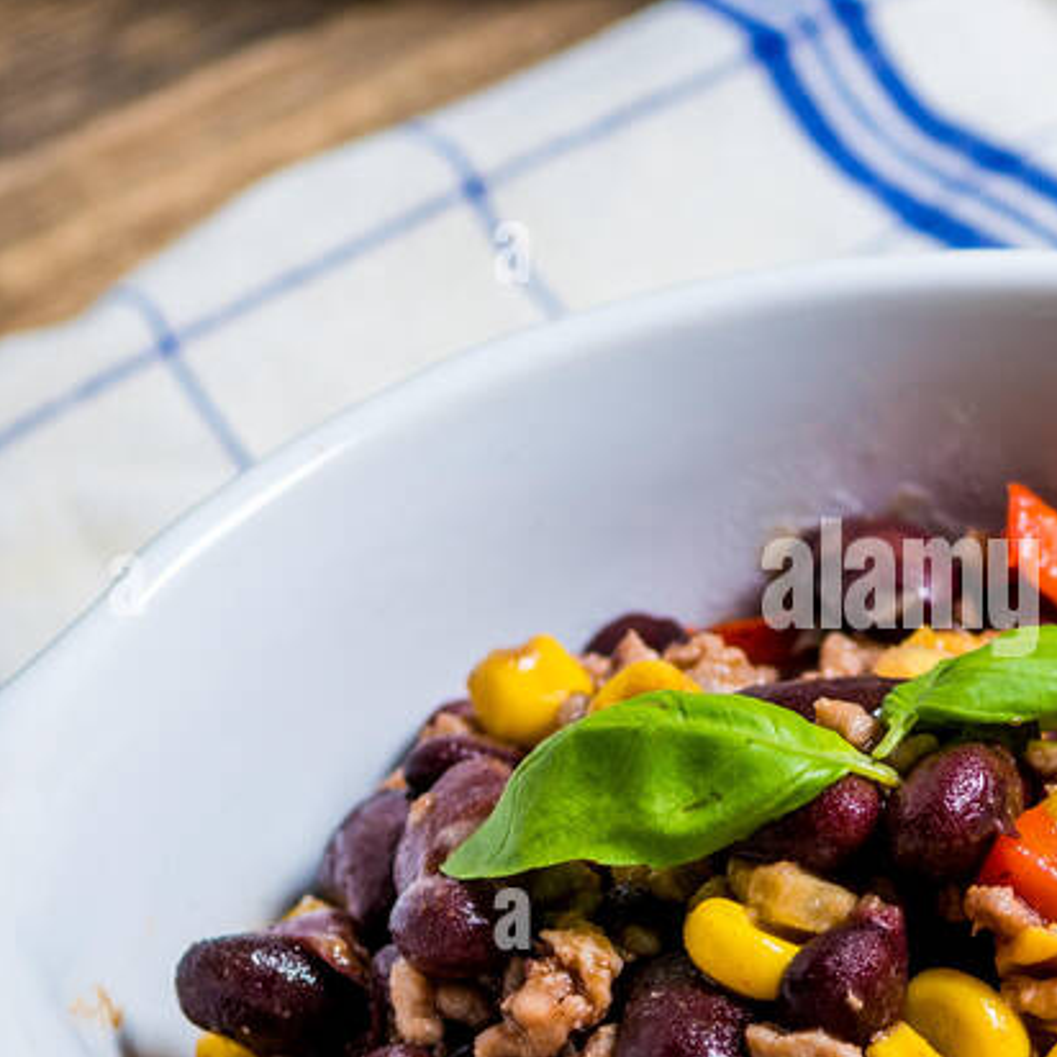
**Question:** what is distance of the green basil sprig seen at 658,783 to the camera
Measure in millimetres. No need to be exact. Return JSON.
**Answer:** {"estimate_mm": 428}

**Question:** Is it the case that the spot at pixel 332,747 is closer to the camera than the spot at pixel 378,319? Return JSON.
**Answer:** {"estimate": true}

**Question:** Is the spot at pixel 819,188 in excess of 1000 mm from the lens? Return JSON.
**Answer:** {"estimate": false}

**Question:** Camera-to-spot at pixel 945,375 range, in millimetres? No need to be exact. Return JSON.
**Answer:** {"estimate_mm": 488}

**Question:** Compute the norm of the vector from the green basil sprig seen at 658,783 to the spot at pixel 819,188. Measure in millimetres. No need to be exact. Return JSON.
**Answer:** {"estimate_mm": 201}

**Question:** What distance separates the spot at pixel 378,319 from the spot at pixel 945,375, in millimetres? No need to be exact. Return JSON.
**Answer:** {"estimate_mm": 141}

